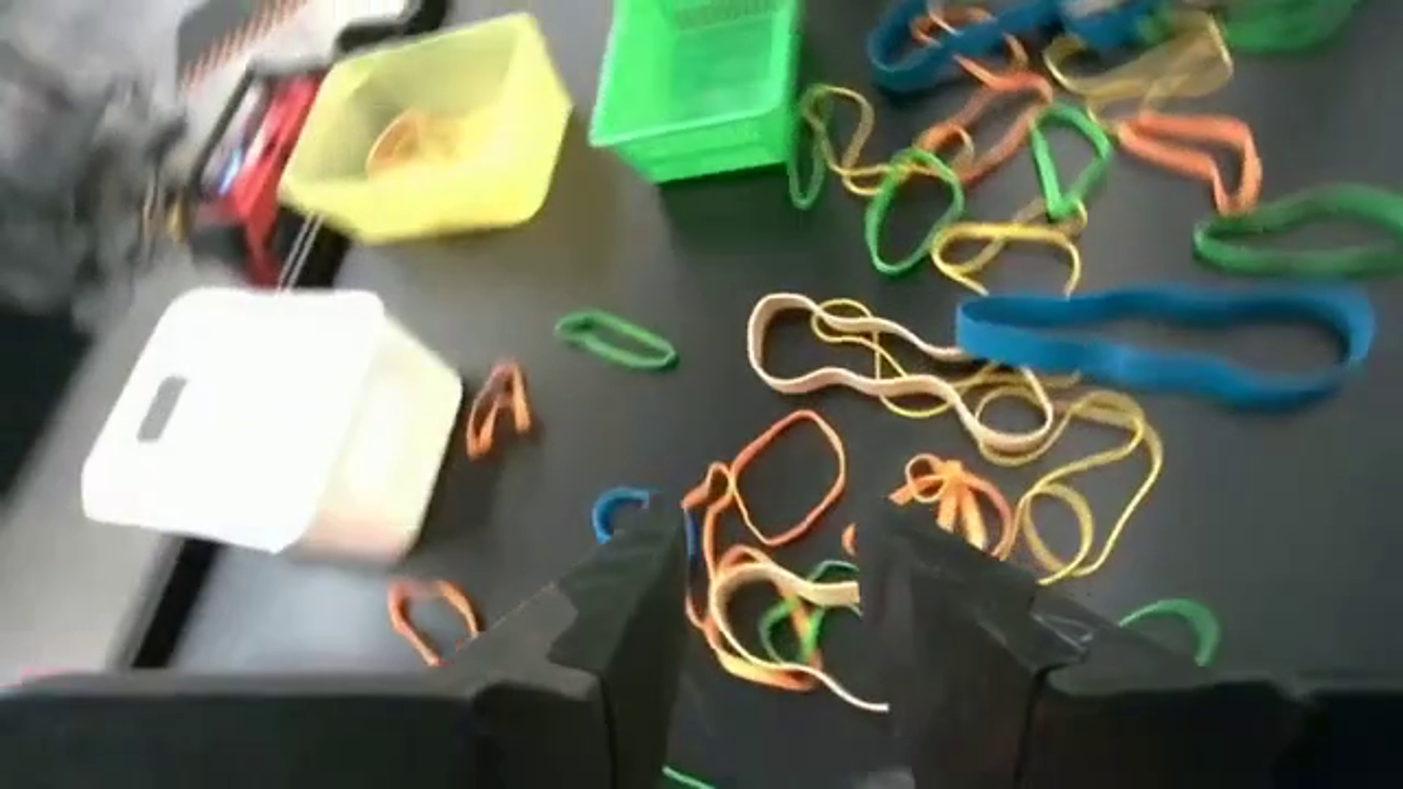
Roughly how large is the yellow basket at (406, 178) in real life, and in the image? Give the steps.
Actual size ≈ 20.9 cm
Edges: (282, 180), (568, 104)
Apparent size = √((568 − 282)² + (180 − 104)²) = 296 px
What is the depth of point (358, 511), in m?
0.37
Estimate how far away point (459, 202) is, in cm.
46.8
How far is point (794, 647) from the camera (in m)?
0.32
